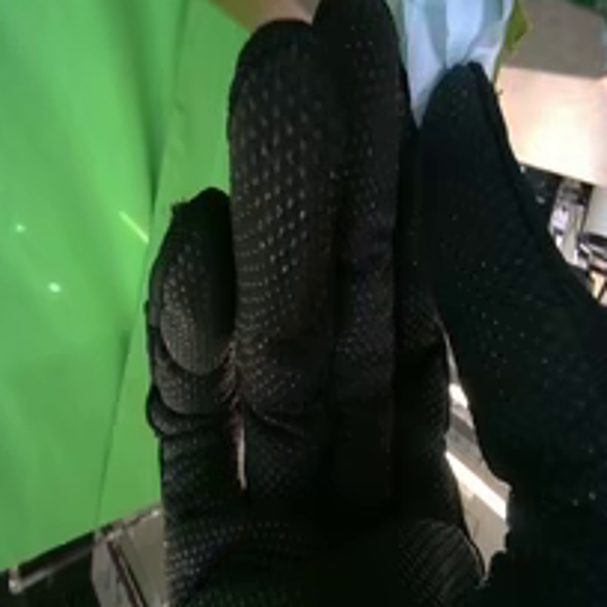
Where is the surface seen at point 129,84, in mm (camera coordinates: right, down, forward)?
(-539, -382, 1039)

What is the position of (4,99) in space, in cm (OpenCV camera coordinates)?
(-73.9, -28.4, 83.1)

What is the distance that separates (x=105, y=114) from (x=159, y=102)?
0.167 m

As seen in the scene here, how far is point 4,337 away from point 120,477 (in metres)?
0.463

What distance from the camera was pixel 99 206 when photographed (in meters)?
1.047

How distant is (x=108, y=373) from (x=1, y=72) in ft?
1.859

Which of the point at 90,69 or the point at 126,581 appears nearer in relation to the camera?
the point at 90,69

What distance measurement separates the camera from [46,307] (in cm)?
99.1

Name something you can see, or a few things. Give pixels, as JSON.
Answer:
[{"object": "pale flower", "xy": [453, 16]}]

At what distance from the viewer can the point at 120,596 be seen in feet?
7.869

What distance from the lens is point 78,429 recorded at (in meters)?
1.122

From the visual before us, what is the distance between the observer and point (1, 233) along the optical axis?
2.887ft

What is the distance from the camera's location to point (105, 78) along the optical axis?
989 millimetres

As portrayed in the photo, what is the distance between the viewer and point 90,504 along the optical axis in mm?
1189

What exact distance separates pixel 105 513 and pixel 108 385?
0.283 meters

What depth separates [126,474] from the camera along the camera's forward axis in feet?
4.111

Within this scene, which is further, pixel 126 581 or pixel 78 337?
pixel 126 581
